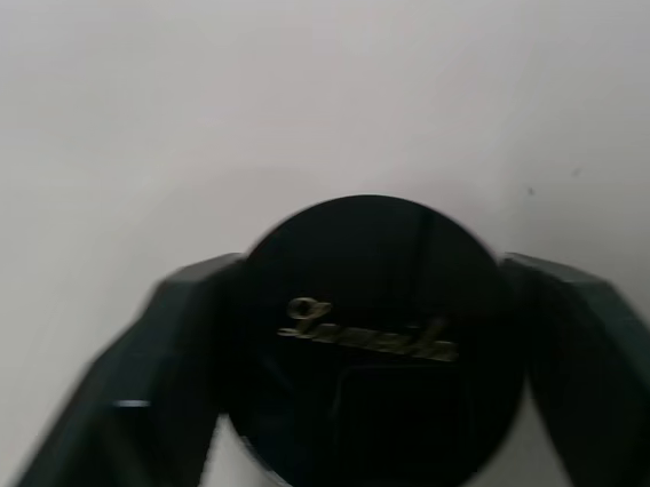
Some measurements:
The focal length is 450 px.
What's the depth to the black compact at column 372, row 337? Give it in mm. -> about 73 millimeters
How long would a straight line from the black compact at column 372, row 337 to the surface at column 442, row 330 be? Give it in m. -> about 0.011 meters
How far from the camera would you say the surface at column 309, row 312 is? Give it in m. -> about 0.075 meters
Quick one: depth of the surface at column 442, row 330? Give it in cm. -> about 7.3 centimeters
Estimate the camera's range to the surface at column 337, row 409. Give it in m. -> about 0.070 meters
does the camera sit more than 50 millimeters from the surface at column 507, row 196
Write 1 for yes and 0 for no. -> 1
